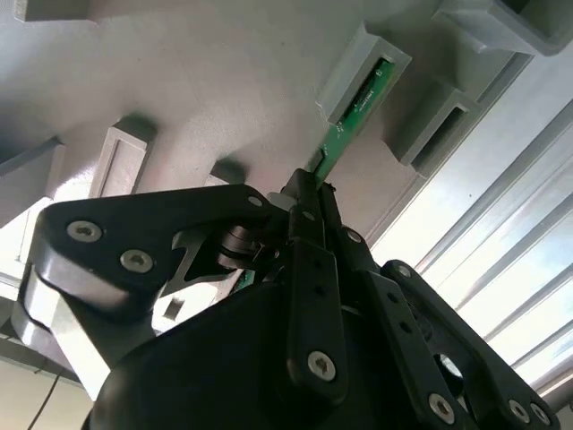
By my estimate, the surface at column 321, row 331 is 7.3 centimeters from the camera.
By my estimate, the surface at column 94, row 357 is 6.6 centimeters from the camera.
By my estimate, the surface at column 375, row 304 is 9.2 centimeters from the camera.
By my estimate, the surface at column 76, row 17 is 13.4 centimeters from the camera.
By my estimate, the surface at column 82, row 186 is 18.2 centimeters from the camera.
By my estimate, the surface at column 367, row 114 is 13.7 centimeters from the camera.
From where the picture was taken, the surface at column 380, row 367 is about 7.9 centimeters away.
Measured point to point, the surface at column 76, row 17 and the surface at column 375, row 304 are 14.9 centimeters apart.
